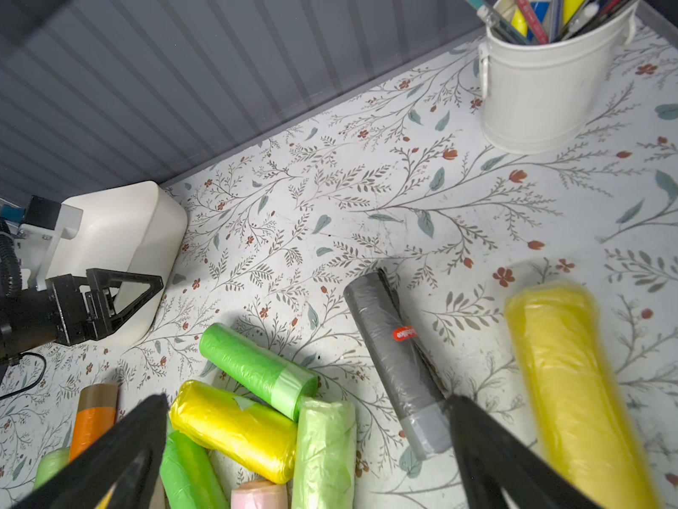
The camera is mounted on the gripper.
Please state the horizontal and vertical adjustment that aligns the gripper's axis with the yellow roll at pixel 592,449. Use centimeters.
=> The sideways and vertical offset from the gripper's axis to the yellow roll at pixel 592,449 is 16.9 cm right and 8.9 cm down.
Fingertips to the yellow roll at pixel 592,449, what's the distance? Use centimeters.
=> Close to 19.6 cm.
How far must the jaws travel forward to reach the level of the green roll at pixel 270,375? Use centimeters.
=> Approximately 14.2 cm.
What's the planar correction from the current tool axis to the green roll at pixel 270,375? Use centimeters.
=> To line the gripper up with the green roll at pixel 270,375 in its own frame, it should move 4.1 cm left and 14.6 cm down.
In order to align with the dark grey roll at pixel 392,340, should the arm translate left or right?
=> Right, as far as I can tell.
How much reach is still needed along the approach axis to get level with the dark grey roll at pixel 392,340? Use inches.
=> Estimated 5.1 in.
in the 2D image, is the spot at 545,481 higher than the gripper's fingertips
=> No.
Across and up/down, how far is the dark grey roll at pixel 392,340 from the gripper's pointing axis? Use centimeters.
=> It's 7.0 cm right and 9.0 cm down in the gripper's frame.
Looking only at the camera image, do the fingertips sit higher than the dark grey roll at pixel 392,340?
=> No.
